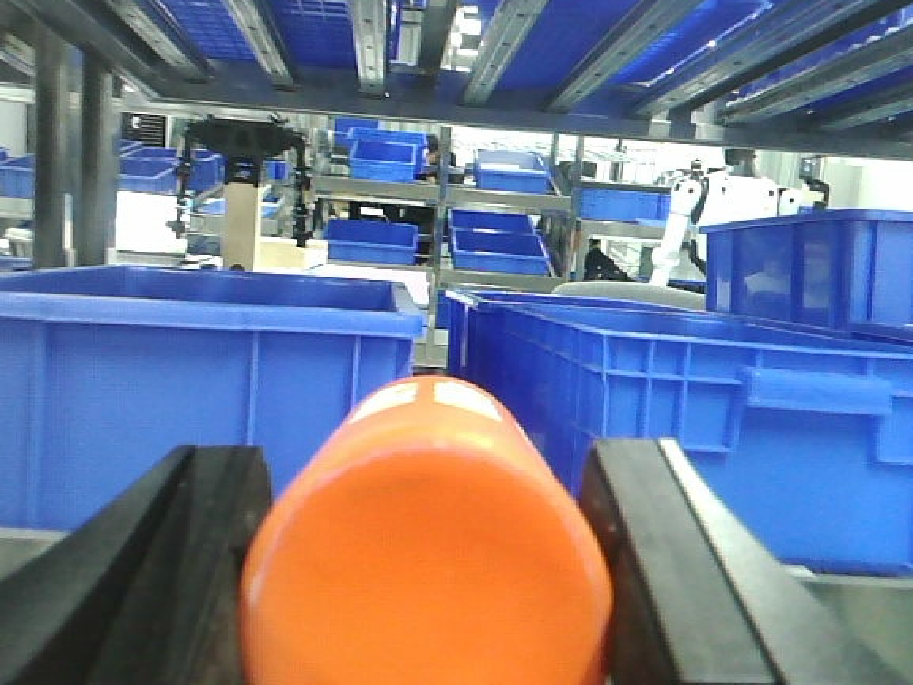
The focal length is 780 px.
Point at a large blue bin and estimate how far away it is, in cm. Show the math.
Location: (833, 269)
Endpoints: (819, 212), (819, 325)
Apparent size = 325 - 212 = 113 px
True size: about 13.6 cm
Distance from the camera = focal length * true size / apparent size = 780 * 13.6 / 113 = 93.9 cm
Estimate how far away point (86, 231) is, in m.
1.123
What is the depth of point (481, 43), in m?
0.993
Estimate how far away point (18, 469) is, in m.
0.505
